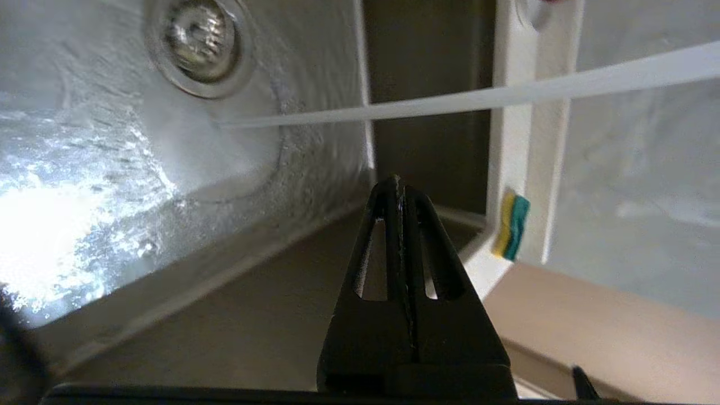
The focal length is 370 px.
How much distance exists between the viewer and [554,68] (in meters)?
0.502

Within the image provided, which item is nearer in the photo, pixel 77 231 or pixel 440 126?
pixel 77 231

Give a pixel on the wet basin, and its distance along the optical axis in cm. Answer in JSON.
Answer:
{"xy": [169, 147], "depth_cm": 41.4}

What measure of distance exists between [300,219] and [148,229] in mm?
213

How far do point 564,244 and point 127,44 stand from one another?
0.656 metres

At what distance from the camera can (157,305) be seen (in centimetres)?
42.0

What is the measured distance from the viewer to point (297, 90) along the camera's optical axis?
0.524m

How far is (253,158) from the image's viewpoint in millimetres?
496

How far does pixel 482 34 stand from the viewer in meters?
0.451

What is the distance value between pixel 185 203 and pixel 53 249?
0.132 m

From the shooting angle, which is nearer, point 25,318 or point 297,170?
point 25,318

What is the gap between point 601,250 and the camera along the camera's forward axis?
56.5cm

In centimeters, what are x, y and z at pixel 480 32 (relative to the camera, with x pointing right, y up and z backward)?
(14.7, 21.7, -45.2)

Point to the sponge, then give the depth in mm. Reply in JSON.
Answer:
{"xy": [511, 226], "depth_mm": 527}

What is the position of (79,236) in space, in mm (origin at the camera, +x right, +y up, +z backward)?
(-286, -29, -366)

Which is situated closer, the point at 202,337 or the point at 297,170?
the point at 202,337

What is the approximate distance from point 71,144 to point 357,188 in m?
0.407

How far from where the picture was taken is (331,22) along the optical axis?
546 millimetres

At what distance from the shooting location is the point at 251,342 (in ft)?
1.199
